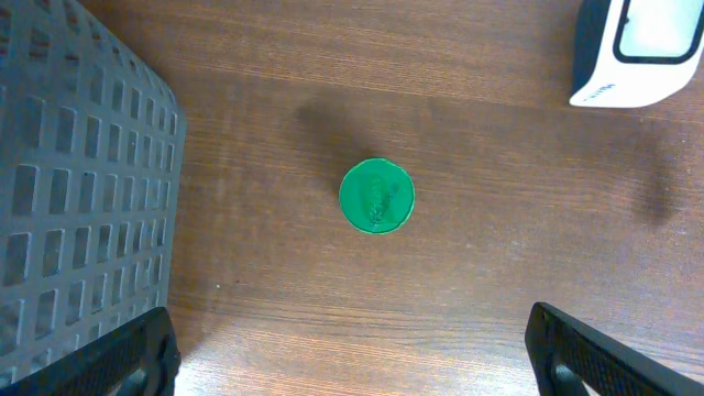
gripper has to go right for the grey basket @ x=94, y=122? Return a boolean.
False
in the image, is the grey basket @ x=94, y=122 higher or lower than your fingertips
Higher
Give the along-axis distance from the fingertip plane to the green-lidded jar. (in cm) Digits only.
21.1
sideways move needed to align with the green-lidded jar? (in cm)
2.2 right
